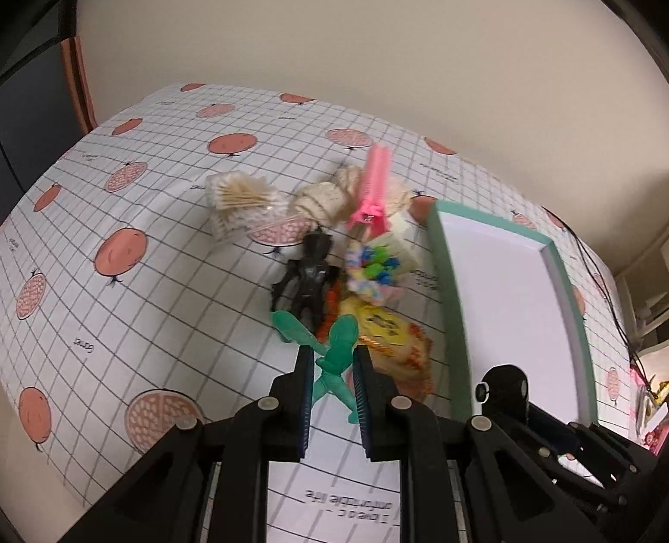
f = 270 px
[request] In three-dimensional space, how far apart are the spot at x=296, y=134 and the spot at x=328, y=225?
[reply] approx. 19.6 centimeters
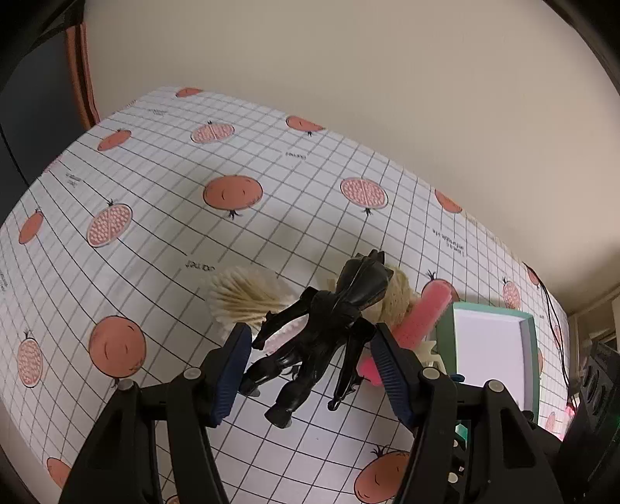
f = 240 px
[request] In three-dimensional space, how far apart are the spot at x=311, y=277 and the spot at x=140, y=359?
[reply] approx. 18.6 centimeters
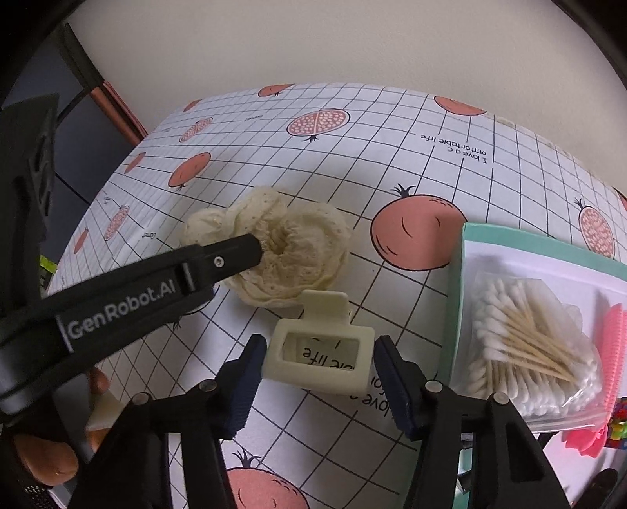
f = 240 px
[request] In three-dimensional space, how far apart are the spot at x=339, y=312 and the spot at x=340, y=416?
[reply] approx. 6.0 centimeters
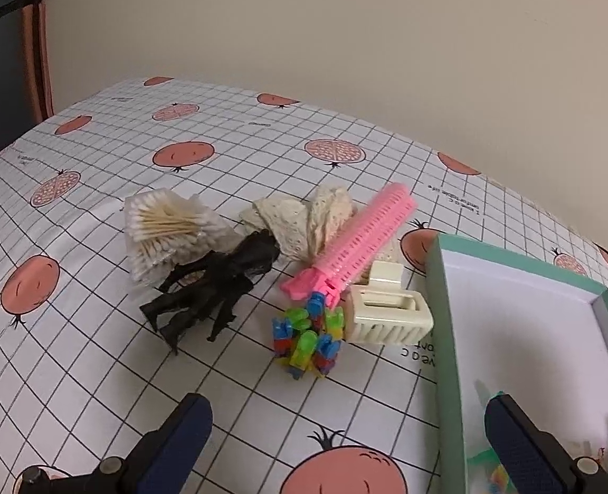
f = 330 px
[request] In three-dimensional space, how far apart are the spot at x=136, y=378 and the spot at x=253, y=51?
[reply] approx. 57.5 centimeters
